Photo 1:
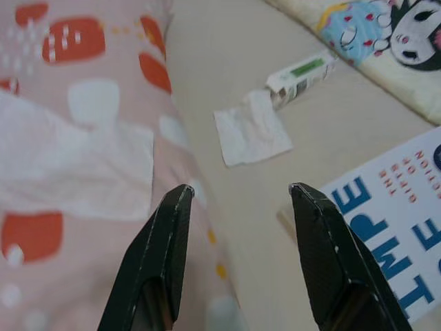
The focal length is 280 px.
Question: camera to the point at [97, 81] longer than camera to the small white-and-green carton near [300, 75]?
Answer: no

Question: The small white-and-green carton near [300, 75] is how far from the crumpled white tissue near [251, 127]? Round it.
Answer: about 0.12 meters

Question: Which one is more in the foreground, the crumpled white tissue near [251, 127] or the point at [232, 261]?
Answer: the point at [232, 261]

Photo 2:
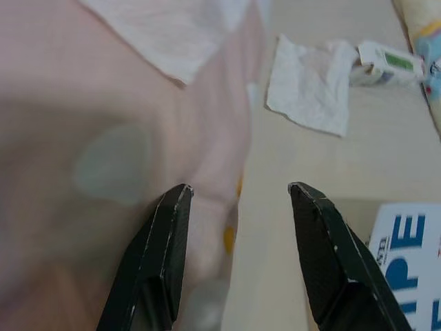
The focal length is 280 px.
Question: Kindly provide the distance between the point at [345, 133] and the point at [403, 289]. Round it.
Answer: about 0.13 meters

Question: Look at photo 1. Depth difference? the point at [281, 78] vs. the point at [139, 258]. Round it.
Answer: about 0.34 meters

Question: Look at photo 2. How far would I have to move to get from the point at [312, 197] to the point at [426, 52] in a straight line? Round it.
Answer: about 0.38 meters

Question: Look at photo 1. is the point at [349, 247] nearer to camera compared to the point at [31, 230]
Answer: yes

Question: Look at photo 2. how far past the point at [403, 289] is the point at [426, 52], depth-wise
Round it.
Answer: about 0.18 meters

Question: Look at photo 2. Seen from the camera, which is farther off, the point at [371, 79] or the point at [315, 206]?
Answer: the point at [371, 79]

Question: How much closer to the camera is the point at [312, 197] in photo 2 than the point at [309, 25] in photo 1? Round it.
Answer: 0.42 meters

